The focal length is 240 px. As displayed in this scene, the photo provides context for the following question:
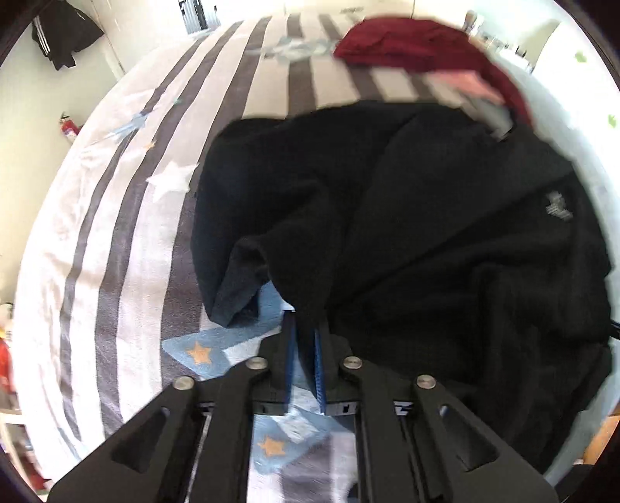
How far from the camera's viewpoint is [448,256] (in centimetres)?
14.7

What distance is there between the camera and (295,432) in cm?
15.4

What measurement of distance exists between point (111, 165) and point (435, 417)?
472 millimetres

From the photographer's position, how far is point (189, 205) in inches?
9.28

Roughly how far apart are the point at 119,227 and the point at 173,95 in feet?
0.99

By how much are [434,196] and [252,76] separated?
38.5cm

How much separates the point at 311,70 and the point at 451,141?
1.021 feet

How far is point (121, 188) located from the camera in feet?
0.85

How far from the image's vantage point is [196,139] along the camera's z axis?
0.28 m

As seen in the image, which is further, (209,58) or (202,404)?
(209,58)

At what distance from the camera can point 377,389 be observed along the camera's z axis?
0.06m

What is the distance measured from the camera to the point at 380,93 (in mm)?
299

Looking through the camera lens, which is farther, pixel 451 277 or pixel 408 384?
pixel 451 277

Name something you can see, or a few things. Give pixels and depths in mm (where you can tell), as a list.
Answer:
- dark red garment [410,50]
- striped bedspread [128,240]: 225 mm
- black shirt [407,216]: 150 mm

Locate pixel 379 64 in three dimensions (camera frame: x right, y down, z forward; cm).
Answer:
(14.7, -36.0, 32.8)

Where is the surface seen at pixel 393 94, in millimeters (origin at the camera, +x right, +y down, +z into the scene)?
(146, -254, 298)

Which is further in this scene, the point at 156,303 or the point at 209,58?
the point at 209,58

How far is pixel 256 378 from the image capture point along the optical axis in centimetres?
7.0
